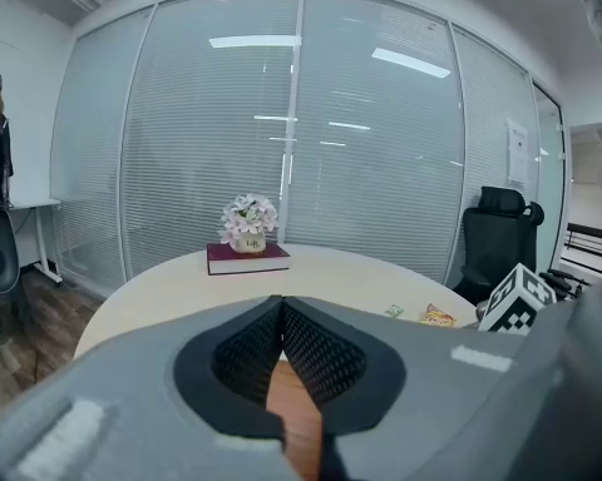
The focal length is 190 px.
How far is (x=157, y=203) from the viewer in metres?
0.897

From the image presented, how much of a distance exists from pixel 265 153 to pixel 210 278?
0.649 metres

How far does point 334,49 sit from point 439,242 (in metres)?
1.250

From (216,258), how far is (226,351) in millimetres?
520

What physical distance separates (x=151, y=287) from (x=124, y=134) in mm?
1098

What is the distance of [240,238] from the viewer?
58.7cm

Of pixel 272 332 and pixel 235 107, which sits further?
pixel 235 107

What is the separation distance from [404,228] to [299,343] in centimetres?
106.8

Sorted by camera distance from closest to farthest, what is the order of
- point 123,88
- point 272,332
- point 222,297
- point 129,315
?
point 272,332 → point 129,315 → point 222,297 → point 123,88

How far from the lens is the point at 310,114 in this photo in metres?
0.806

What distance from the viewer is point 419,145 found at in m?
0.872

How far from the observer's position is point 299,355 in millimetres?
98

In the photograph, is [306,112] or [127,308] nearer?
[127,308]

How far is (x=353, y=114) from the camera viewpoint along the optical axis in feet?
2.674

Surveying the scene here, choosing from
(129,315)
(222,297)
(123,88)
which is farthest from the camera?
(123,88)

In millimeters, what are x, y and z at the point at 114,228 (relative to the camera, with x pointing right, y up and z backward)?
(-1229, 25, -923)

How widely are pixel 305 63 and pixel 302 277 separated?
1.030 metres

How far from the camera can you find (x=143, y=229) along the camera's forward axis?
93.9 cm

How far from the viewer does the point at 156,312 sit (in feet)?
1.091

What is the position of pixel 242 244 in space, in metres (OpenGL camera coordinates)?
(-0.187, -0.017, -0.596)

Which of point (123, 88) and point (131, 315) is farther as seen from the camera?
point (123, 88)

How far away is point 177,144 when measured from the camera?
810 millimetres

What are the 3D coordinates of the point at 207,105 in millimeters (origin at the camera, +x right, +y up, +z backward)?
(-485, 700, -760)
